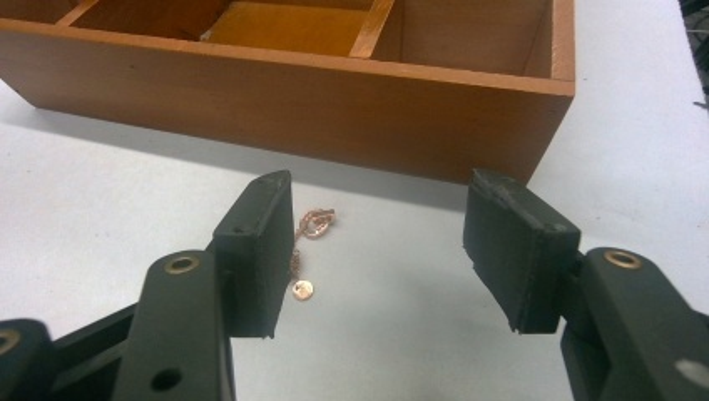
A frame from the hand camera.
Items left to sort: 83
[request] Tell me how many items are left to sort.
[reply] There are 83 items left to sort.
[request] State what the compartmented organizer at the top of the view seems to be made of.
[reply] It seems to be made of wood.
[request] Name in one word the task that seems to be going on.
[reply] Grasping
[request] Quick one: depth of the round pendant @ [303, 289]? Write numbers in words.
[reply] Thirteen centimetres
[request] Work out how far pixel [552, 314] is from the round pendant @ [303, 289]. Write numbers in words.
[reply] Eight centimetres
[request] how much deeper in the frame is pixel [555, 201] than pixel [417, 111]
Write numbers in words.
[reply] Two centimetres
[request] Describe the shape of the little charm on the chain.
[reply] The charm is round and flat, like a disc.
[request] Which is closer to where the photo was taken from, pixel [505, 49] or pixel [253, 57]?
[reply] Pixel [253, 57]
